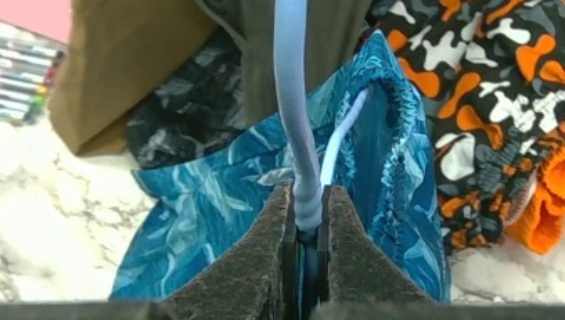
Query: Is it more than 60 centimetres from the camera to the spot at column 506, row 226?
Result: no
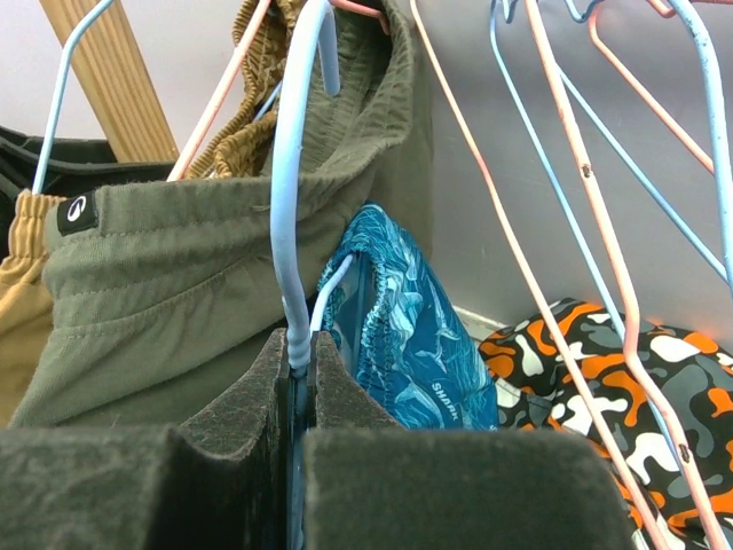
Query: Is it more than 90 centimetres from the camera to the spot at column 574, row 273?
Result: no
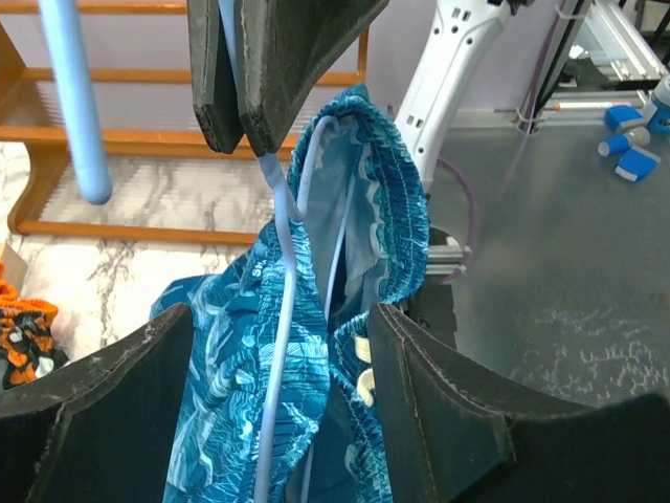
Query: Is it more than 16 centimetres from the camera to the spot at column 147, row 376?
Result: no
